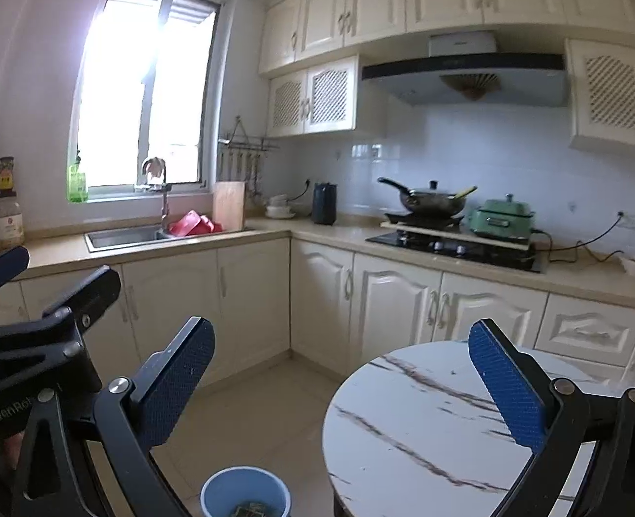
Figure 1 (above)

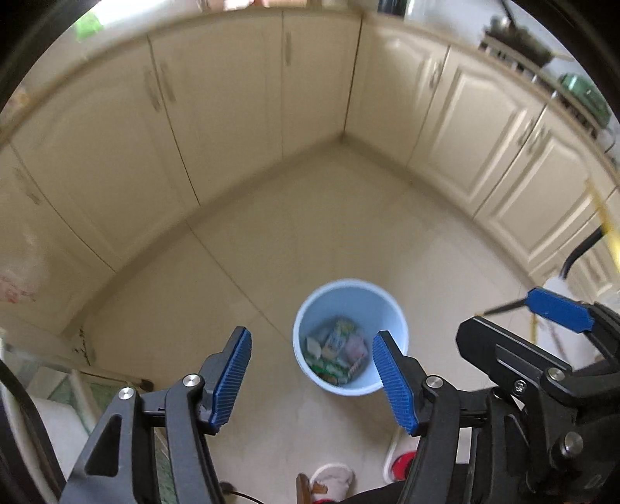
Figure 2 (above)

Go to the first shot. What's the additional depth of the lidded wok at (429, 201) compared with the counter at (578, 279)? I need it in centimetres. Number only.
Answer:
42.7
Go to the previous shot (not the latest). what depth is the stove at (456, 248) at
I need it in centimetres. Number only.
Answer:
110.2
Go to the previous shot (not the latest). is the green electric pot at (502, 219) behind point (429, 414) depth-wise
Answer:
Yes.
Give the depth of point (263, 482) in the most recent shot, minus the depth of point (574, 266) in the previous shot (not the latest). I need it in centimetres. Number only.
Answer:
-60.5
